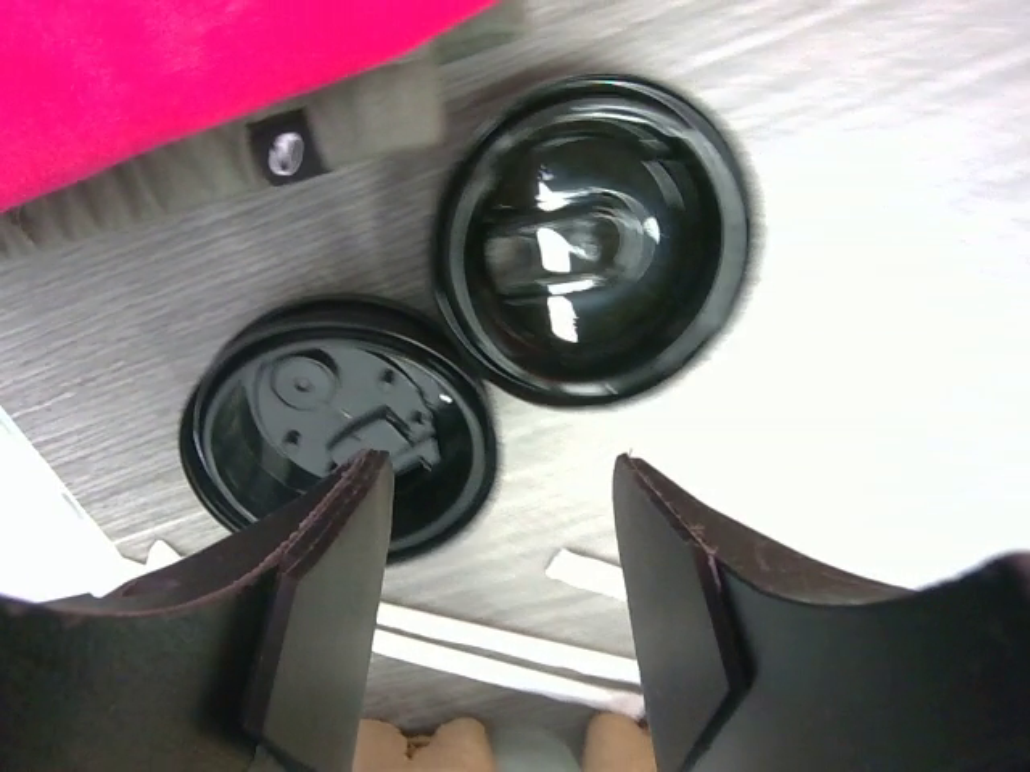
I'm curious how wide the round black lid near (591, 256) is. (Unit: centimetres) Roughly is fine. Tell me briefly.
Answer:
Around 8 centimeters, I'd say.
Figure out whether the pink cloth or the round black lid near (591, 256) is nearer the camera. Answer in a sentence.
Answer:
The pink cloth is closest.
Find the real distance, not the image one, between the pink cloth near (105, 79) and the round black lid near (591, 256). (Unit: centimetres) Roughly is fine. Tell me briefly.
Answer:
Roughly 12 centimeters.
